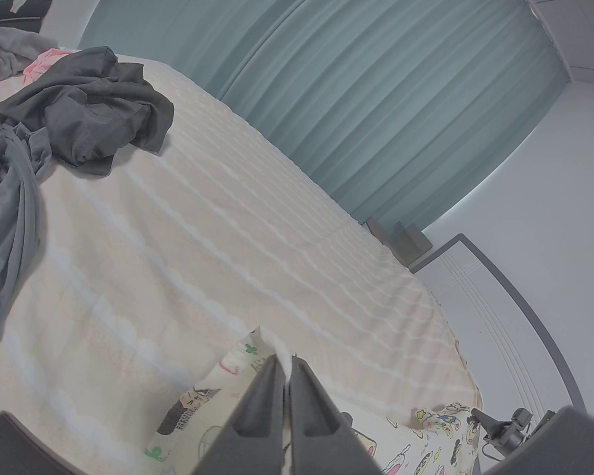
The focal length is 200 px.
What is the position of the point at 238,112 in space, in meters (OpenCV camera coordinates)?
(-0.367, -0.808, 1.165)

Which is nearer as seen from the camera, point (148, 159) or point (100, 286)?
point (100, 286)

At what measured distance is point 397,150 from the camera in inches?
48.29

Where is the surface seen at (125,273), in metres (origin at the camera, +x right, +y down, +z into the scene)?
(-0.161, 0.032, 0.152)

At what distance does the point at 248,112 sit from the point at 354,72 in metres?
0.687

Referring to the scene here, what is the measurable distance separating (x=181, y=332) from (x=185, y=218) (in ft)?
0.531

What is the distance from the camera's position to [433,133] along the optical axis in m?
1.136

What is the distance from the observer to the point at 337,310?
374 mm

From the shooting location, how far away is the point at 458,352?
0.531 m

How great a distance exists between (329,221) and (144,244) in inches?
24.33

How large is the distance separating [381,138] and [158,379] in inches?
57.86

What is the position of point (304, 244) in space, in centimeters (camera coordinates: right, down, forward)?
(1.6, 1.6, 45.7)

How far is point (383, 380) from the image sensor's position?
312mm

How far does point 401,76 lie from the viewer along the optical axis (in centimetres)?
98.2

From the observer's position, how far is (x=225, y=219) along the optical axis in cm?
32.1

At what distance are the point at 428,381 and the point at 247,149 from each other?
0.860m

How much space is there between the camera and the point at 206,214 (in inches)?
11.62

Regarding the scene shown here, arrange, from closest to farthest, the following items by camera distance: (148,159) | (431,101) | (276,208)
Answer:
(148,159)
(276,208)
(431,101)

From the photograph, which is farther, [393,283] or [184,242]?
[393,283]

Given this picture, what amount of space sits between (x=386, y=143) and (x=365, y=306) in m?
1.154

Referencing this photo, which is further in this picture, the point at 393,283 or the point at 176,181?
the point at 393,283

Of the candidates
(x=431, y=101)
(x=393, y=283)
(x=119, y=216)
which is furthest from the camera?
(x=431, y=101)

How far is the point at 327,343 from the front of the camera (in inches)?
11.32
